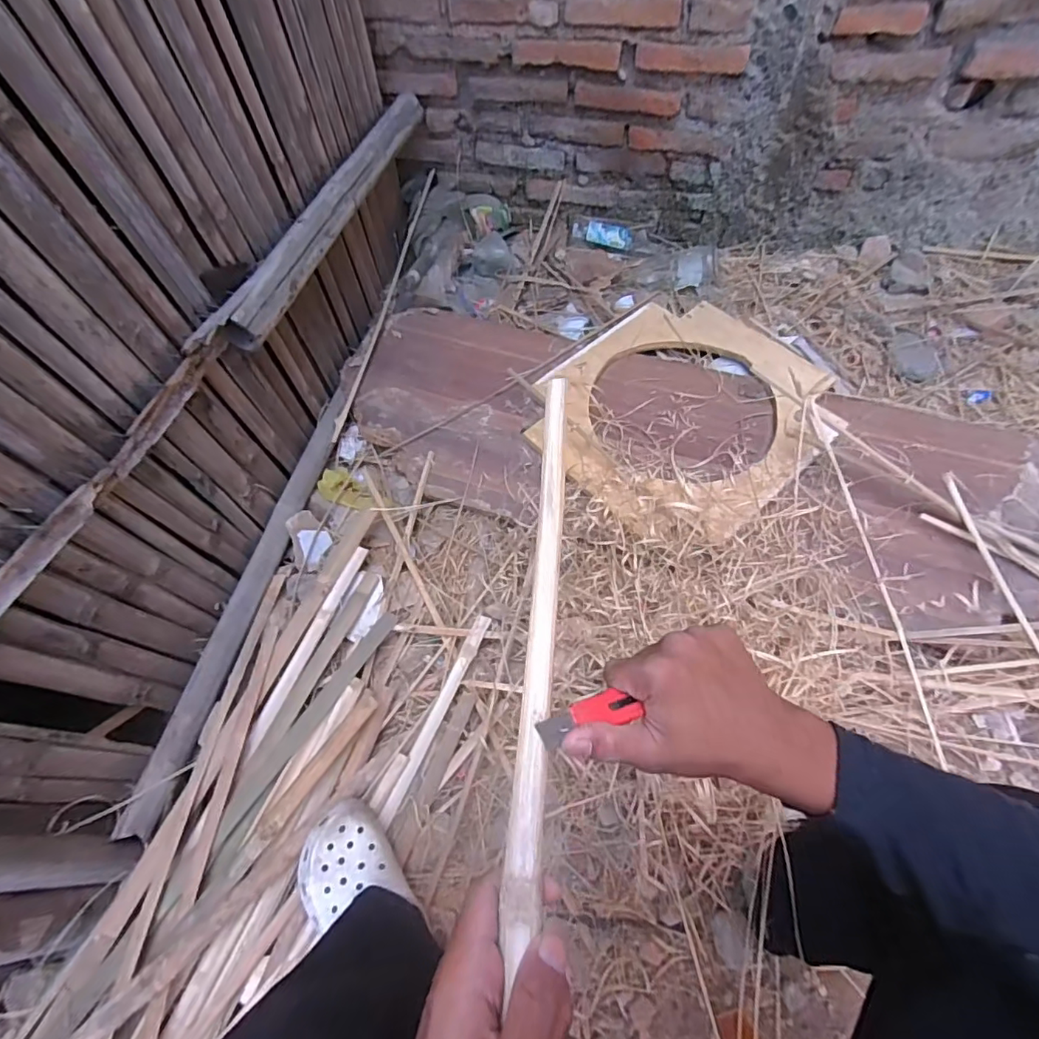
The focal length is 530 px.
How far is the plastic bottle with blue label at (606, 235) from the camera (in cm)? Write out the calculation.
Opposite edges: (571, 229), (633, 241)
Real size ≈ 15.1 cm
Apparent size = √((633 − 571)² + (241 − 229)²) = 63 px
Depth = focal length × real size ÷ apparent size = 530 × 15.1 ÷ 63 = 127.0 cm
